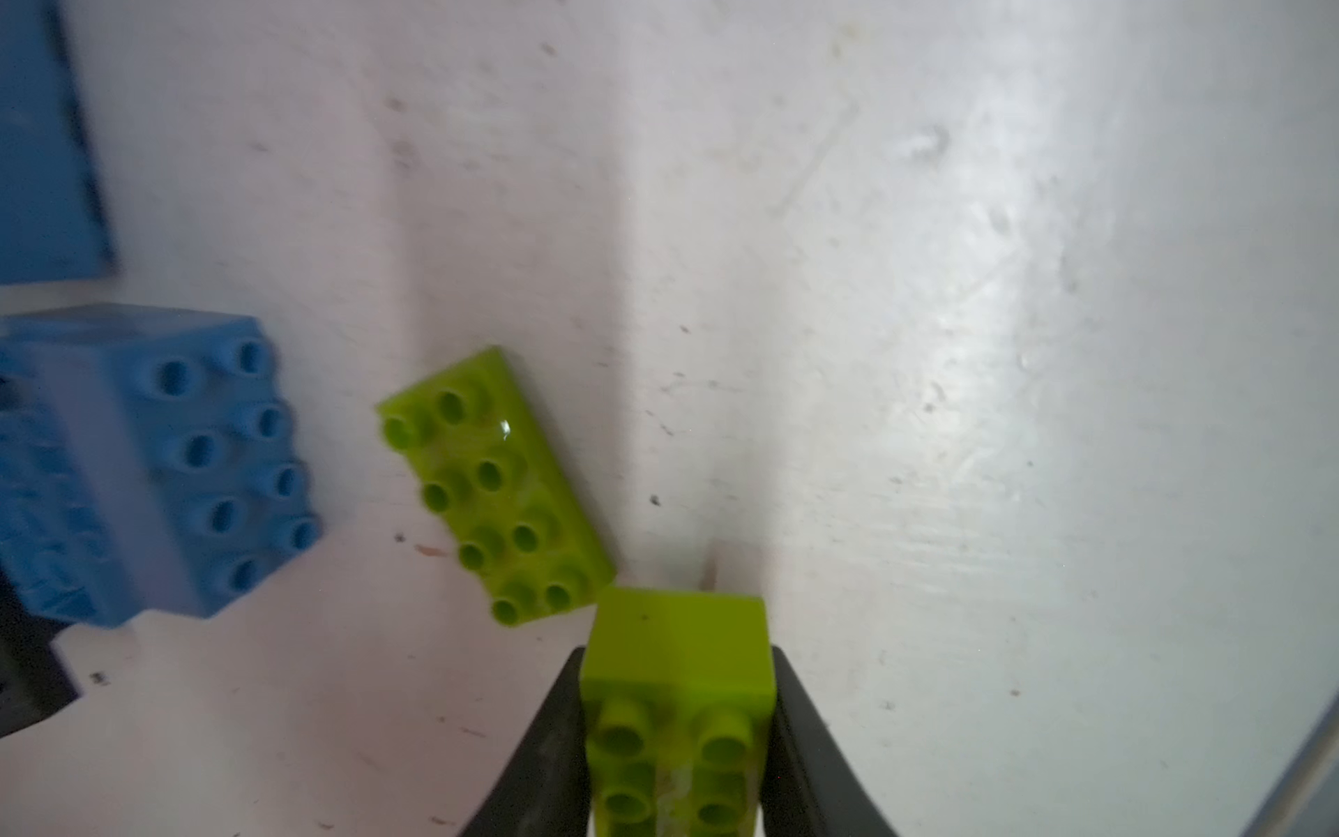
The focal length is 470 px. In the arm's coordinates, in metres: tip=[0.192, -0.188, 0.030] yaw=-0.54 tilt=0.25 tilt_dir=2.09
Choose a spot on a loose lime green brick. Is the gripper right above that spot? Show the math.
Loose lime green brick: pixel (496, 485)
Spot straight below the gripper: (669, 681)
Gap right in the picture ≈ -0.044 m
Gap up in the picture ≈ 0.028 m
Picture right, in the arm's axes = (cos(yaw), sin(yaw)) = (cos(-0.54), sin(-0.54)) = (0.858, -0.514)
Picture up, in the arm's axes = (-sin(yaw), cos(yaw)) = (0.514, 0.858)
Move = gap right × picture right + gap up × picture up = -0.044 × (0.858, -0.514) + 0.028 × (0.514, 0.858) = (-0.023, 0.047) m
New position = tip + move = (0.192, -0.188) + (-0.023, 0.047) = (0.169, -0.141) m
Length of the move = √((-0.023)² + 0.047²) = 0.052 m
Lined up (within 0.02 m)? 0.052 ≥ 0.02, so no
